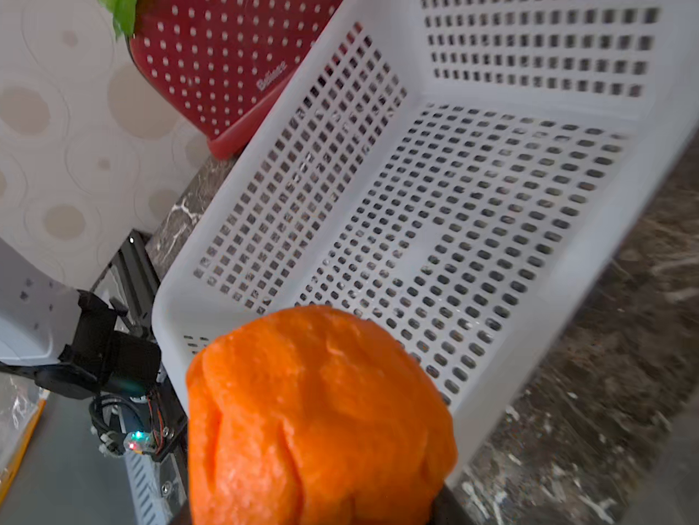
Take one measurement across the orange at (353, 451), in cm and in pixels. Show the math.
True size: about 5.7 cm
Opposite edges: (189, 476), (453, 437)
Apparent size = sqrt((453 - 189)^2 + (476 - 437)^2) = 267 px
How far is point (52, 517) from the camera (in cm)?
47.2
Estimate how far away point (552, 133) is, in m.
0.270
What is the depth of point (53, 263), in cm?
62.6
